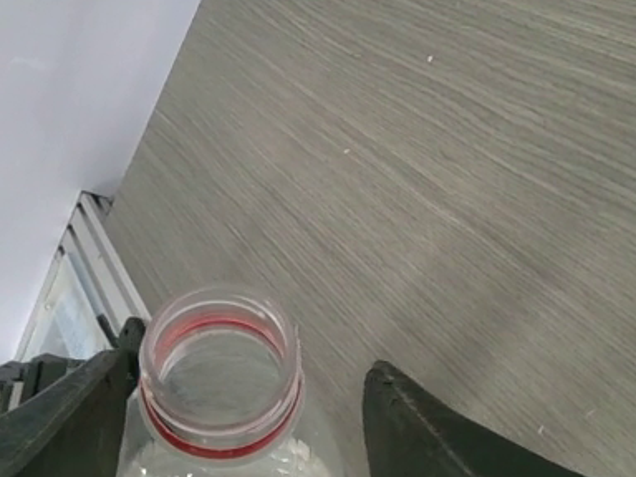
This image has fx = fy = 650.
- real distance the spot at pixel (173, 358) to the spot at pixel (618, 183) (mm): 224
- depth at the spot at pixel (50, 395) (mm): 109
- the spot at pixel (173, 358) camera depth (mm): 132
